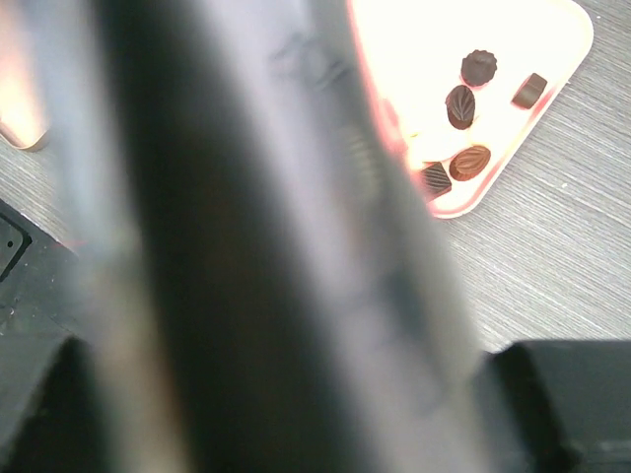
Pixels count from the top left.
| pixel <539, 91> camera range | 313 millimeters |
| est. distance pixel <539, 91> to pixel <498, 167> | 69 millimeters |
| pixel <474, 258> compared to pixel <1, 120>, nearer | pixel <474, 258> |
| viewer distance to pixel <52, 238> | 373 millimeters |
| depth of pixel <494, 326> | 315 millimeters |
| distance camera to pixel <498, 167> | 322 millimeters |
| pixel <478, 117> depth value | 328 millimeters |
